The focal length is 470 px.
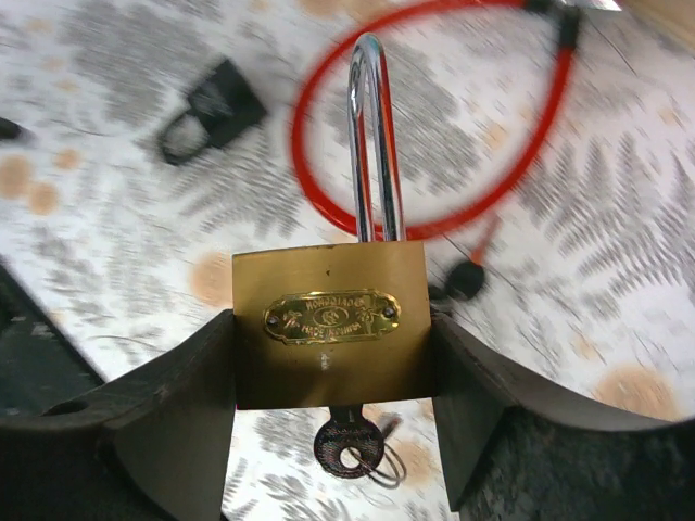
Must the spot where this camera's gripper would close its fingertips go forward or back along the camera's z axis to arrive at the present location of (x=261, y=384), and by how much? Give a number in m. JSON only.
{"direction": "back", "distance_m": 0.020}

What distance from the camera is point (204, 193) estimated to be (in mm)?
361

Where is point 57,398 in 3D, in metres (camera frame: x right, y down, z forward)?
(-0.225, 0.107, 0.355)

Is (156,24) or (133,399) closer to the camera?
(133,399)

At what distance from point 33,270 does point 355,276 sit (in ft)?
1.18

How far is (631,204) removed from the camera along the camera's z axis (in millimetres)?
305

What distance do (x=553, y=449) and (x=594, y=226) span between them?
282 millimetres

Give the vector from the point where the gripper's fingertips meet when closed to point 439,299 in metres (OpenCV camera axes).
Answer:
(0.063, 0.005, 0.160)

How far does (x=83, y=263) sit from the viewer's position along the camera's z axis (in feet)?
1.22

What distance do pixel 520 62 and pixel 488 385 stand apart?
12.13 inches

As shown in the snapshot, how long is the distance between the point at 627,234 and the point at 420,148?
0.15 meters

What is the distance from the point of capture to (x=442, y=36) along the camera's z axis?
34.7 centimetres

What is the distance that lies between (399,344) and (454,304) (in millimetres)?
189

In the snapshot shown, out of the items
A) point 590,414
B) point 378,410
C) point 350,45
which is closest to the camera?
point 590,414

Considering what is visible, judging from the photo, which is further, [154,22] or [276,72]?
[154,22]

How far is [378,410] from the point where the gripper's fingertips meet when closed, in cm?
18.3

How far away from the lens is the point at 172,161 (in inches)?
14.07

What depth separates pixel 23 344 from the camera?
368 mm

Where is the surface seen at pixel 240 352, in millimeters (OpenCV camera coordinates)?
(-30, 26, 130)

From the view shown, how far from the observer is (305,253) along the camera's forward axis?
13.2 centimetres

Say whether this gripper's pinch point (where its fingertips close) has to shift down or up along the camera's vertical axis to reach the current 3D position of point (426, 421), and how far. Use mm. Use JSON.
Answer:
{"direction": "down", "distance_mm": 85}

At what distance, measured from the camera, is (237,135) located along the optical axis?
0.35 metres

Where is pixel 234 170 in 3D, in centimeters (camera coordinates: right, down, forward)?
(-8.7, -6.9, 35.9)

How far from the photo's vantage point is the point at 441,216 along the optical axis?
1.067ft

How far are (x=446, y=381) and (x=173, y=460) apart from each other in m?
0.07

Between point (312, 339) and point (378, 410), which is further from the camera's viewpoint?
point (378, 410)

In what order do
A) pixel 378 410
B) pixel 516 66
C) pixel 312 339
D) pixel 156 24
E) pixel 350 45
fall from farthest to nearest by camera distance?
pixel 156 24 → pixel 350 45 → pixel 516 66 → pixel 378 410 → pixel 312 339
